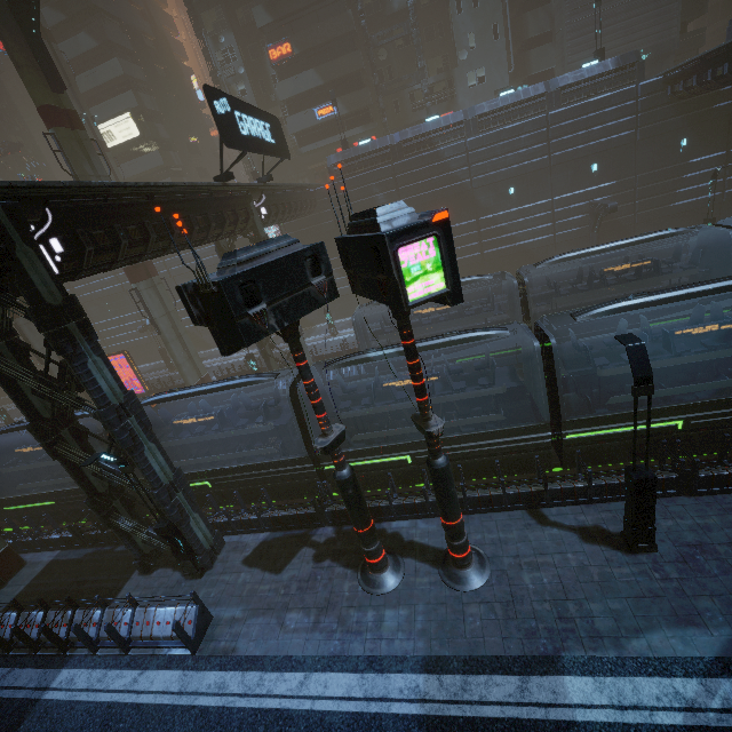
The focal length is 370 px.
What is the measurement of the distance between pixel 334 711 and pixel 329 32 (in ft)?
155

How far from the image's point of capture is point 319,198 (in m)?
32.2

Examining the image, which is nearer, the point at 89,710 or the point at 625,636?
the point at 625,636

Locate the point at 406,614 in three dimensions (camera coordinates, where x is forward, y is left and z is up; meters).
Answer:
(9.57, -1.06, -6.50)

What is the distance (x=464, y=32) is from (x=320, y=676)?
49112 millimetres

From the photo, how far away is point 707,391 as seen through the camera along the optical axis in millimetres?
11406

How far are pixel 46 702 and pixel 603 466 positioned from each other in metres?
18.5

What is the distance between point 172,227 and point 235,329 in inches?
371

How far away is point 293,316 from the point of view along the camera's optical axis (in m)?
7.29

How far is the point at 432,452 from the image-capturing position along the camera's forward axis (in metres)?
8.53

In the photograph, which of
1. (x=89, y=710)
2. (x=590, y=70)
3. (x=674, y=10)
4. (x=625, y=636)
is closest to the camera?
(x=625, y=636)

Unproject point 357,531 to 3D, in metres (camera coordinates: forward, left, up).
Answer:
(9.92, 0.23, -4.48)

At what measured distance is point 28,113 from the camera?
7550 centimetres

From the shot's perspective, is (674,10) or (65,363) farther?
(674,10)

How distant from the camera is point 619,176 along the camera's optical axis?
2866 cm

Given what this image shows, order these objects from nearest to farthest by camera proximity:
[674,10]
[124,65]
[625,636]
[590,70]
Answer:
1. [625,636]
2. [590,70]
3. [674,10]
4. [124,65]

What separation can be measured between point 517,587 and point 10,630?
1496cm

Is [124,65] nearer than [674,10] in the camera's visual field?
No

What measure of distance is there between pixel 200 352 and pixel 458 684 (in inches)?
1539

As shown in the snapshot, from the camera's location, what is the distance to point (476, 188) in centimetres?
3019

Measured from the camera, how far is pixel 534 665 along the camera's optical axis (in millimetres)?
7914

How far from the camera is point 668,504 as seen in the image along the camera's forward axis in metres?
10.3

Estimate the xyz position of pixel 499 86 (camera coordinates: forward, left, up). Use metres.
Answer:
(36.97, -13.46, 28.25)
